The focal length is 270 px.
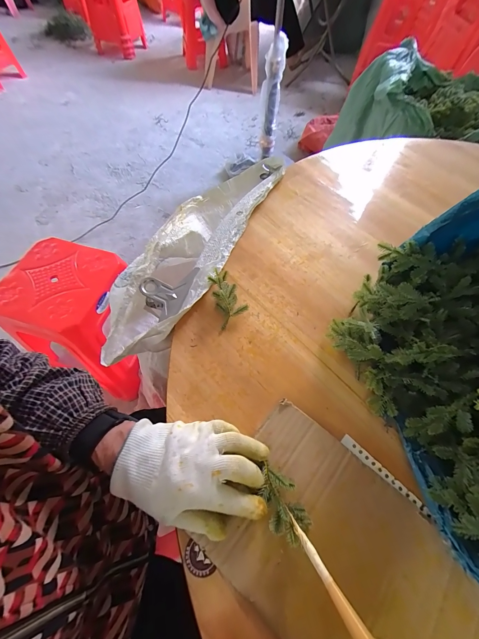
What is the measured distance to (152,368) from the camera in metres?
0.57

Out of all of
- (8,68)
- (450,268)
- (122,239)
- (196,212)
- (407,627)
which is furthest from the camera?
(8,68)

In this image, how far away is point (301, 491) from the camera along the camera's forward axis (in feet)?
0.92

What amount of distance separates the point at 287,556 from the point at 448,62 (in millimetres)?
2035

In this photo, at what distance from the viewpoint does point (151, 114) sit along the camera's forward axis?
1.94 m

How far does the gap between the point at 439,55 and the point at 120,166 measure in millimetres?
1795

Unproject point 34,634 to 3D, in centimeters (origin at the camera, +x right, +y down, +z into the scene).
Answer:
(-14.2, 21.8, 18.7)

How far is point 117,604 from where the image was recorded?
0.33 meters

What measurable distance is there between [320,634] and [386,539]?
0.326 feet

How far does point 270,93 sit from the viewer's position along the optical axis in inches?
55.00

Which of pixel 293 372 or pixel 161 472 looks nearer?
pixel 161 472

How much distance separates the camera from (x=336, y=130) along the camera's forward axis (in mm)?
1058

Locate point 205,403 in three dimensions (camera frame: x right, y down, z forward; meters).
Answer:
(-0.041, 0.101, 0.324)

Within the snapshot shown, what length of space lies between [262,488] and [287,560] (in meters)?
0.06

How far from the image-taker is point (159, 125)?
6.361 feet

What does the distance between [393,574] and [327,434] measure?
12.8 centimetres

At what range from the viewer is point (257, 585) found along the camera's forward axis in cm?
24.4

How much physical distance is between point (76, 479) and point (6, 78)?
110.27 inches

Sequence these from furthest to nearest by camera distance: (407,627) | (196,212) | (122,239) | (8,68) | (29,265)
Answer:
(8,68) → (122,239) → (29,265) → (196,212) → (407,627)

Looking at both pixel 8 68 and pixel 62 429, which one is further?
pixel 8 68

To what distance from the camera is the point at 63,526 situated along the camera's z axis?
0.883 feet

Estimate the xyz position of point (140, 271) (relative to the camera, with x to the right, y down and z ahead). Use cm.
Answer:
(-14.1, -6.8, 38.5)

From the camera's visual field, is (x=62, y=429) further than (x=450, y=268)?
No
